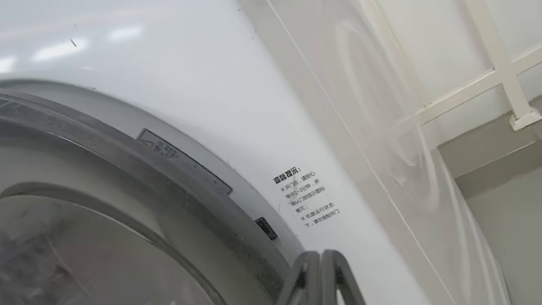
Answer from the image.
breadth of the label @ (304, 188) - 3.0 cm
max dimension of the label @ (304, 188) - 4.5 cm
